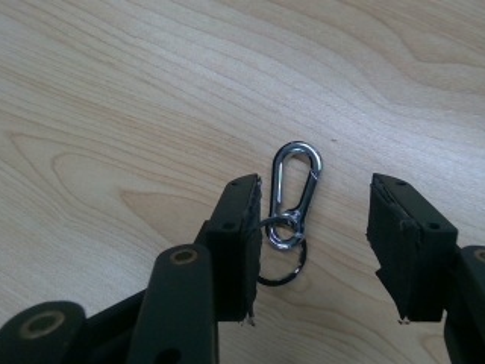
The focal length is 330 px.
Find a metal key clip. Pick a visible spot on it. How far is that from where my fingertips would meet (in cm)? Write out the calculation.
Where the fingertips would meet: pixel (313, 201), depth ≈ 11.2 cm
Metal key clip: pixel (291, 217), depth ≈ 14.9 cm
Forward = object depth - fingertip depth = 14.9 - 11.2 = 3.7 cm
Right of the fingertips ≈ -0.7 cm
Down from the fingertips ≈ 1.0 cm
Straight-line distance = √(forward² + right² + down²) = √(3.7² + (-0.7)² + 1.0²) = 3.9 cm
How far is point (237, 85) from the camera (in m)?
0.164
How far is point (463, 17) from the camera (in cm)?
15.9
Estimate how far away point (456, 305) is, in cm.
7.0
